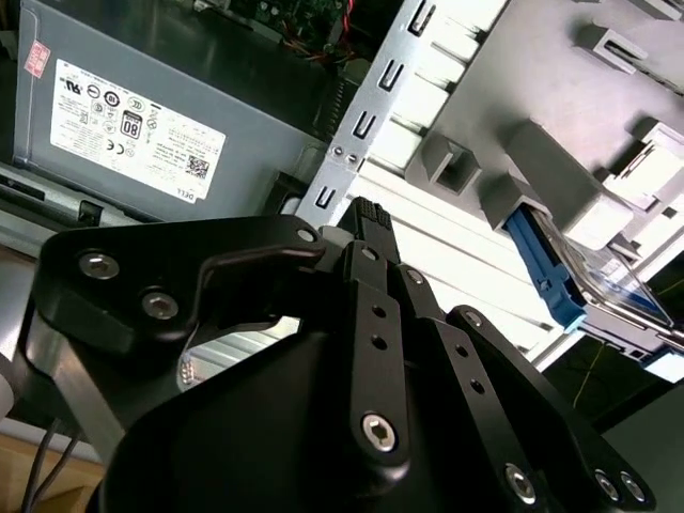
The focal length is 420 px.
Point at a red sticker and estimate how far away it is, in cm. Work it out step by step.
Pixel: (37, 56)
Endpoints: (31, 73), (43, 44)
Apparent size = sqrt((43 - 31)**2 + (73 - 44)**2) = 31 px
Physical size ~ 1.4 cm
Depth = focal length * physical size / apparent size = 420 * 1.4 / 31 = 19.0 cm
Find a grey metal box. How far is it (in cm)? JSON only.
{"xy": [267, 97], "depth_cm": 20.6}
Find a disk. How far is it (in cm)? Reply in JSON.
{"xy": [547, 264], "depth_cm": 27.6}
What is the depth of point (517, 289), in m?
0.430
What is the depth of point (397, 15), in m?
0.152
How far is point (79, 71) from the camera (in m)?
0.184
